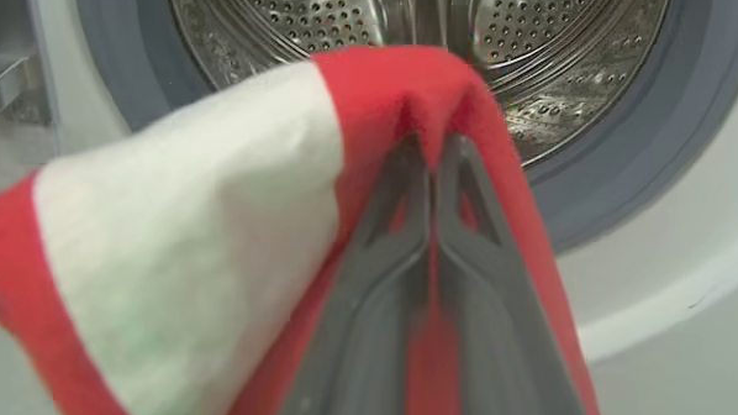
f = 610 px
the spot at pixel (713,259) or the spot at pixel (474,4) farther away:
The spot at pixel (474,4)
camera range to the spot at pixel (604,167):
35.9 cm
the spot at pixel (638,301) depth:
39.6 cm
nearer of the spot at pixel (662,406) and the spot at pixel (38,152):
The spot at pixel (38,152)
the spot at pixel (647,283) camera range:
38.9 cm
